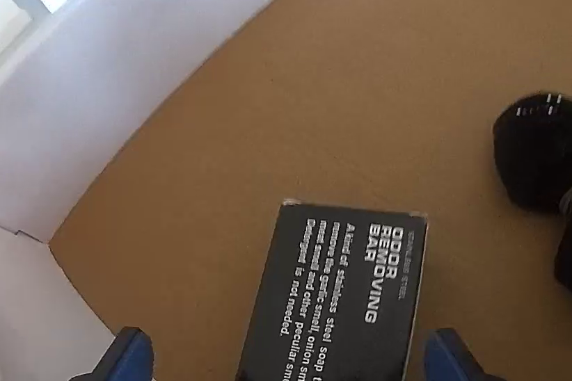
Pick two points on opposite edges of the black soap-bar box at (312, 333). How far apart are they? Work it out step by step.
Real span: about 5.5 cm
Endpoints: (251, 318), (407, 358)
Apparent span = sqrt((407 - 251)^2 + (358 - 318)^2) = 161 px
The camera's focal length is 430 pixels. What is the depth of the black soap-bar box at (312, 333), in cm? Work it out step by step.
Depth = focal length * real span / apparent span = 430 * 5.5 / 161 = 14.7 cm
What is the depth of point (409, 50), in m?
0.227
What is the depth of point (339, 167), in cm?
20.7
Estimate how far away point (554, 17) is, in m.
0.212
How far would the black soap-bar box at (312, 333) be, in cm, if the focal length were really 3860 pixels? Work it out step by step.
Depth = focal length * real span / apparent span = 3860 * 5.5 / 161 = 131.9 cm
